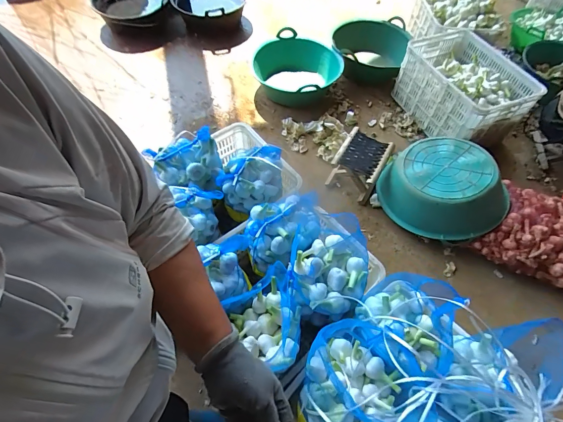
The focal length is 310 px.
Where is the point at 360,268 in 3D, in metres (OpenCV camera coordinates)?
(0.227, 0.166, 0.887)

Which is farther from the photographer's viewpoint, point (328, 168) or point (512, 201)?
point (328, 168)

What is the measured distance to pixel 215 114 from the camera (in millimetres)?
1708

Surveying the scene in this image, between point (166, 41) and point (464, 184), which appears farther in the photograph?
point (166, 41)

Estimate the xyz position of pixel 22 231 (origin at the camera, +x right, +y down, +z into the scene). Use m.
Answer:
(-0.148, 0.012, 0.177)

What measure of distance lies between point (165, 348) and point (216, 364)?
0.132m

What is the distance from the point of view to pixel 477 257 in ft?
4.426

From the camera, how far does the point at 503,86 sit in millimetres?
1523

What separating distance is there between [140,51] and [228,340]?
2.112 metres

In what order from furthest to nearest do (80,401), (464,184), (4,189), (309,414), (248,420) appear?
(464,184)
(309,414)
(248,420)
(80,401)
(4,189)

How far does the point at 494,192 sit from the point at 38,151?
4.563ft

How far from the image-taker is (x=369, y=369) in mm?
762

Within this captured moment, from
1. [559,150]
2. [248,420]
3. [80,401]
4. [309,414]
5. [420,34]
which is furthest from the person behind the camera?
[420,34]

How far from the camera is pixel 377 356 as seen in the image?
77.2 centimetres

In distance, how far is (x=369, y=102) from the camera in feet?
5.923

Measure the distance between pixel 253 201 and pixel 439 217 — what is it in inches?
29.95

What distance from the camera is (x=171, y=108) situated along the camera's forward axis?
174.3cm

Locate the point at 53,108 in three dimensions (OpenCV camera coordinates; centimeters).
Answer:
(-15.2, -6.8, 20.5)

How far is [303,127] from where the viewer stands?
5.409 ft

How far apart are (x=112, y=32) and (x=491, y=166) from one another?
2212 mm

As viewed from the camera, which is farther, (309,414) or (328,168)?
(328,168)

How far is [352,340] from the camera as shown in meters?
0.799

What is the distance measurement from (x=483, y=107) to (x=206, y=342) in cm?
149.7
